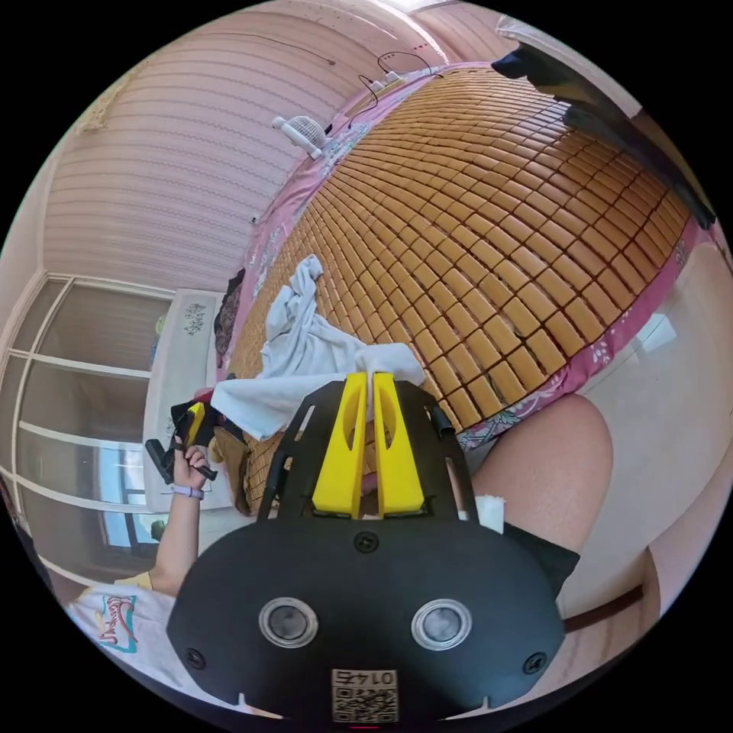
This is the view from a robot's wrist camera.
### What's the depth to the spot at <322, 425>? I need it in cm. Answer in JSON.
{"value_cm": 8.3}

### Please tell me the depth of the spot at <328, 267> as seen from the camera. I need it in cm. Answer in JSON.
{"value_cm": 40.4}

### Find the depth of the spot at <486, 385>. I need it in cm. Answer in JSON.
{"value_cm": 17.9}

### What's the depth to the spot at <321, 278>? I need it in cm. Answer in JSON.
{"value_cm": 41.7}

### Is the distance from the camera to the spot at <518, 294> greater than the distance to the spot at <480, 424>? Answer in JSON.
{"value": false}

